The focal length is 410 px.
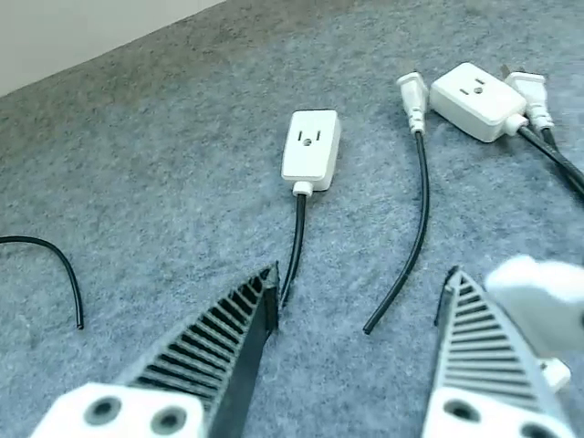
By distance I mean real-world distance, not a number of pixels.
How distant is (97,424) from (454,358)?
7.0 cm

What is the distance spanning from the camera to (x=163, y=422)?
2.90 inches

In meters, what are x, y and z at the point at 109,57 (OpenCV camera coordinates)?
(-0.179, -0.158, 0.404)

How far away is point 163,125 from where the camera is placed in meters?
0.326

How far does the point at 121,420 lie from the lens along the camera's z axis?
0.233 feet

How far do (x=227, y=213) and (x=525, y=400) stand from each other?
20.9 centimetres

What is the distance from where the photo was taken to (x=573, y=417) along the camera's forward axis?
0.163 m

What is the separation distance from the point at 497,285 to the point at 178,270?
7.50 inches

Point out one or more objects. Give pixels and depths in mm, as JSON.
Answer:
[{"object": "white outlet socket", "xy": [310, 145], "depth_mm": 249}, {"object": "loose plug", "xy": [412, 91], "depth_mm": 254}]

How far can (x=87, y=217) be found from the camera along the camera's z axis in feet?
0.962

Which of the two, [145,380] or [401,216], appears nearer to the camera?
[145,380]

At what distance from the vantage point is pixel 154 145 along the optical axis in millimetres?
316

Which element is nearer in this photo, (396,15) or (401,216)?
(401,216)

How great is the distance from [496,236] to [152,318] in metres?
0.191

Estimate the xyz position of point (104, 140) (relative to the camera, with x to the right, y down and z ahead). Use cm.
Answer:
(-15.2, -6.3, 33.5)

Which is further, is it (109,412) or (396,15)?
(396,15)

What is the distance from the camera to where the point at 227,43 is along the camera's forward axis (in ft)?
1.198

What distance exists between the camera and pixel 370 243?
0.743 ft
